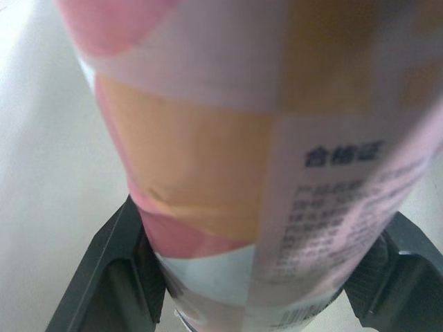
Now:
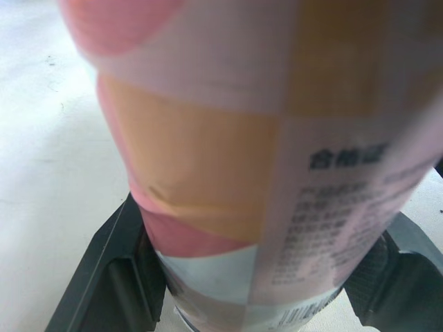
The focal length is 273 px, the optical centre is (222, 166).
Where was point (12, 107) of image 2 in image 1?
out of view
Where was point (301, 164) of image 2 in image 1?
moved
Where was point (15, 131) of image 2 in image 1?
out of view
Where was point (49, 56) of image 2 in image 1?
out of view
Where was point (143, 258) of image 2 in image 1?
on the gripper
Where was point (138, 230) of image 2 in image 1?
on the gripper
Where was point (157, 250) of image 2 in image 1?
on the gripper
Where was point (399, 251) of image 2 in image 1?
on the gripper
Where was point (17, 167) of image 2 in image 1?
out of view
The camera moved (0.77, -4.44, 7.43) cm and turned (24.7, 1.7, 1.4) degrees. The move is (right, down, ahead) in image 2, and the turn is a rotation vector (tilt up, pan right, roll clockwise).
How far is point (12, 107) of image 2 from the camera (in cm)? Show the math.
Same point in image 1: out of view, so can't triangulate
Estimated depth ≈ 17.2 cm
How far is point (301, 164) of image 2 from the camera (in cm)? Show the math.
Same point in image 1: it moved, so can't triangulate
Estimated depth ≈ 4.5 cm
